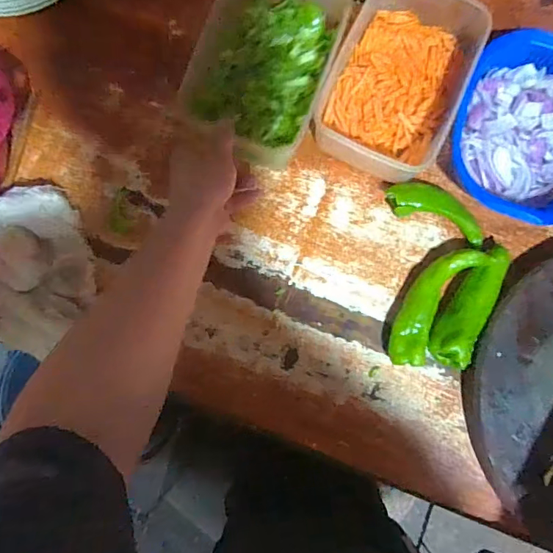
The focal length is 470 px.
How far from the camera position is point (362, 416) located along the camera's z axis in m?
0.540

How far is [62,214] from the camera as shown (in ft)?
1.802

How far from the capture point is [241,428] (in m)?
0.523

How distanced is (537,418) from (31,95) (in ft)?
2.300

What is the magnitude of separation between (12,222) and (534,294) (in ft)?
1.916

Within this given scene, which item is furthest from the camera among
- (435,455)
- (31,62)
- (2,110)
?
(31,62)

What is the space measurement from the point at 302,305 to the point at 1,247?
34.0 centimetres

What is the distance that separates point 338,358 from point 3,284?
0.386 metres

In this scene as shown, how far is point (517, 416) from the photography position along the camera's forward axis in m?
0.502

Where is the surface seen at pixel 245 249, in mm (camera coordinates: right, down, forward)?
(-36, -33, 562)

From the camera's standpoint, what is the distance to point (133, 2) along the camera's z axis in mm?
621

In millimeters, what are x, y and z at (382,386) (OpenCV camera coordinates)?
(124, 128, 542)

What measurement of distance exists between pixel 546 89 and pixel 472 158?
12.9cm

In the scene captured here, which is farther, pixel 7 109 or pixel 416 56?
pixel 416 56

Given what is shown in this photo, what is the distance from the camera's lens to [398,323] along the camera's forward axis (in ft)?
1.734

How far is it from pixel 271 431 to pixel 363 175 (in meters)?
0.323

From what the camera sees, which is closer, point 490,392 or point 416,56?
point 490,392

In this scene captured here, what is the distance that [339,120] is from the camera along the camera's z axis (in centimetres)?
56.4

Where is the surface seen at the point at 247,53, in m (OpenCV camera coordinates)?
(-0.034, -0.268, 0.553)

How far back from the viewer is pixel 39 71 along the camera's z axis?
0.585 m

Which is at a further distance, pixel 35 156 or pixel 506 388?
pixel 35 156

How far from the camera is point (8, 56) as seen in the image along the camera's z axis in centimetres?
58.4

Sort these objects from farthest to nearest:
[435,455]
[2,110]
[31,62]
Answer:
[31,62] → [435,455] → [2,110]
